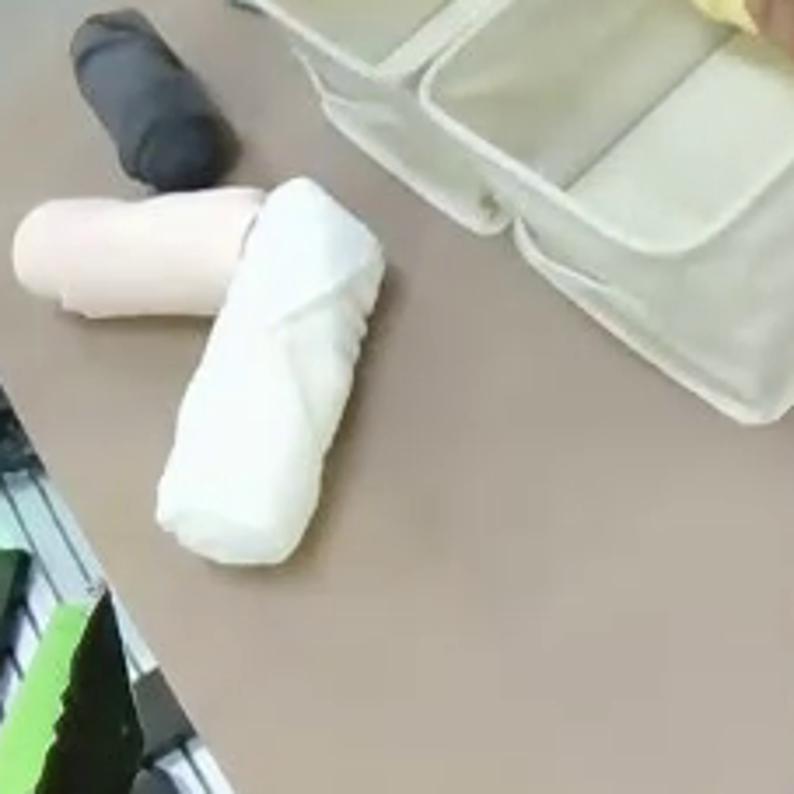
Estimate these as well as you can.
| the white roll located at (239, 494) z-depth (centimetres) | 65.0 |
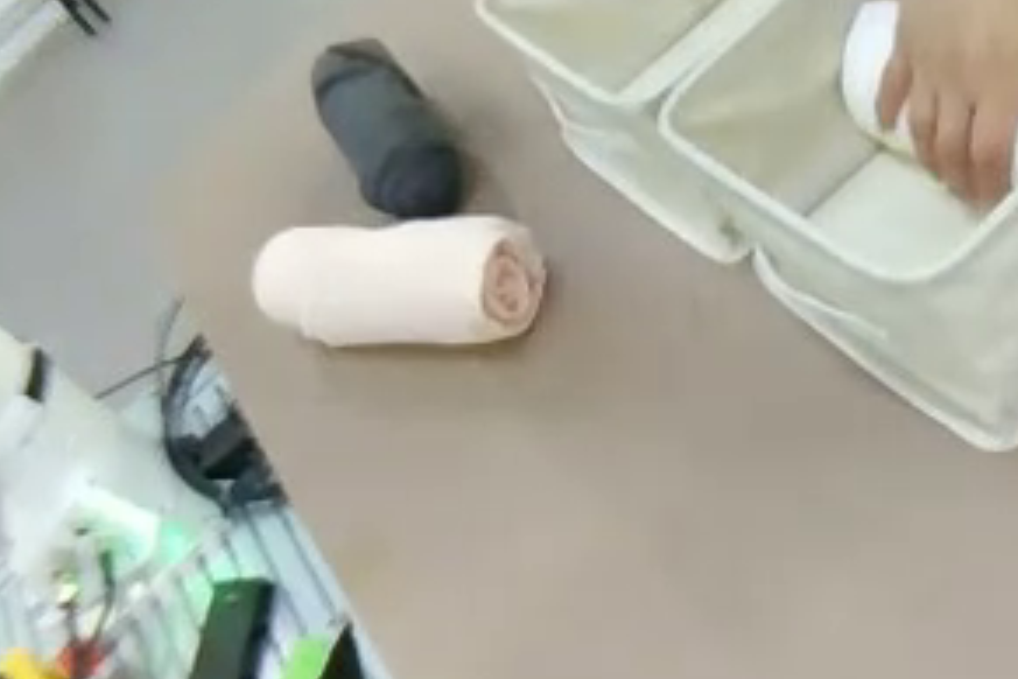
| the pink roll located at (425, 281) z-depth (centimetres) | 78.3 |
